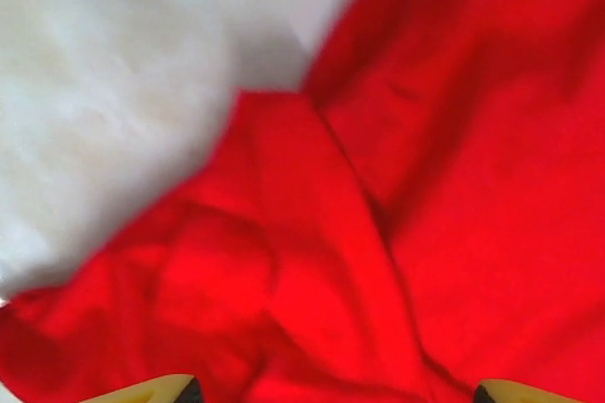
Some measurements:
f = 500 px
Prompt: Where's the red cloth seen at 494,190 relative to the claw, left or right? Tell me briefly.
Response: Right for the red cloth seen at 494,190.

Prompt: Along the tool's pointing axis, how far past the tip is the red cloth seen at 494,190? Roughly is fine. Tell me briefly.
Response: 152mm along the approach axis.

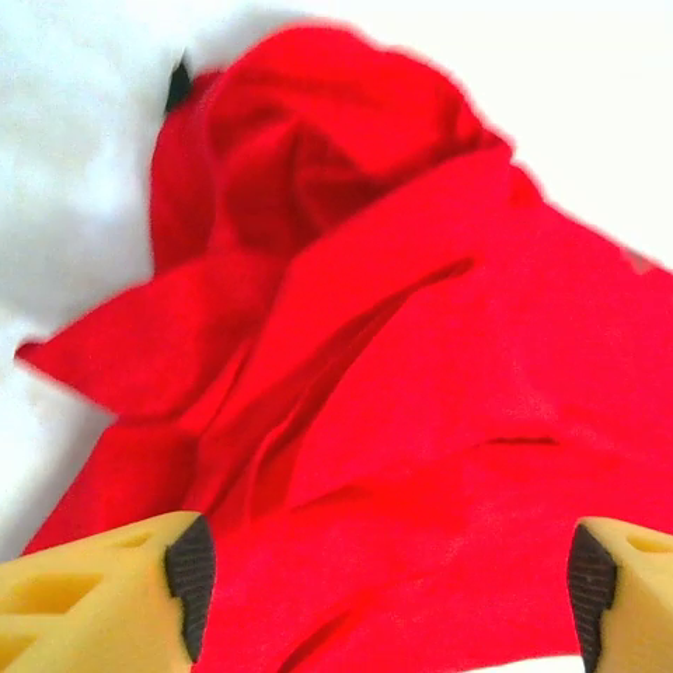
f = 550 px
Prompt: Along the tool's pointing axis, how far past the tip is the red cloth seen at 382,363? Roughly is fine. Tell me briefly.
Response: 112mm along the approach axis.

